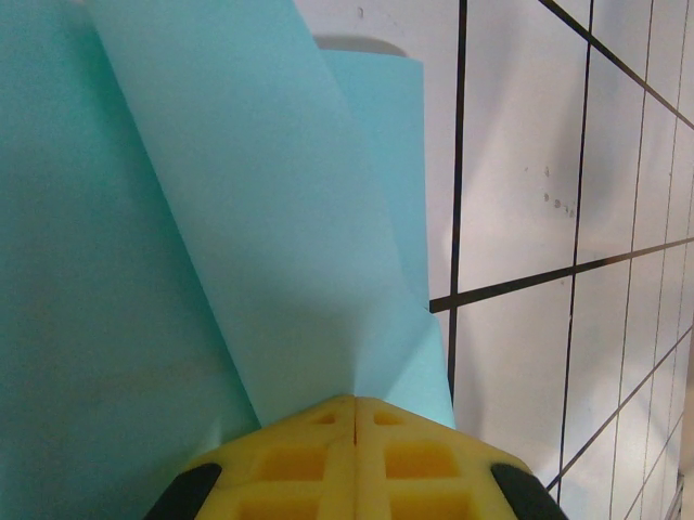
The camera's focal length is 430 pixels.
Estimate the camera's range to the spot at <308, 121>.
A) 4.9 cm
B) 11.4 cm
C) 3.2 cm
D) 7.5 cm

D) 7.5 cm

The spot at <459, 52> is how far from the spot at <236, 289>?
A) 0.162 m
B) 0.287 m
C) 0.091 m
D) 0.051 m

C) 0.091 m

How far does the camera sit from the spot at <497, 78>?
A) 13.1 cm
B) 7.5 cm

A) 13.1 cm

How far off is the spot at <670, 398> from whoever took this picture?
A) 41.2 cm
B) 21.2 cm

A) 41.2 cm

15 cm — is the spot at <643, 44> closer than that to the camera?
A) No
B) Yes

A) No

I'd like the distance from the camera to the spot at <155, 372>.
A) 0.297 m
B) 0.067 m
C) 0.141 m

B) 0.067 m

